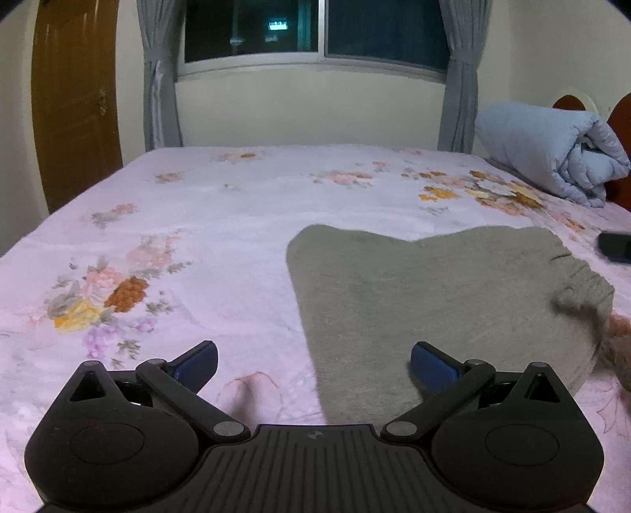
Operator: What's the straight distance from the point at (172, 138) over to the floral bed sheet seen at (221, 220) (metres)? Use a full sentence.
Robot: The floral bed sheet seen at (221, 220) lies at a distance from the point at (172, 138) of about 1.27 m.
Operator: What's the range from the camera to the point at (475, 383) (metres)? Use a full sentence.
Robot: In camera coordinates, the point at (475, 383) has a depth of 0.08 m.
Operator: What is the distance between the camera and the point at (172, 138) (metres)? Use a full sentence.
Robot: The estimated depth of the point at (172, 138) from the camera is 1.33 m.
Operator: How do the floral bed sheet seen at (221, 220) and the point at (478, 71) compare, which is closer to the camera? Use a full sentence.
Robot: Measured from the camera, the closer of the floral bed sheet seen at (221, 220) and the point at (478, 71) is the floral bed sheet seen at (221, 220).
Operator: How far is the point at (462, 141) located from the rolled pale-blue quilt seen at (552, 154) (metres)? Use a full sentence.
Robot: The distance of the point at (462, 141) from the rolled pale-blue quilt seen at (552, 154) is about 0.95 m.
Operator: For this image, determine the depth of the point at (237, 134). Give it in metres. Use a full sentence.
Robot: In this image, the depth of the point at (237, 134) is roughly 1.44 m.
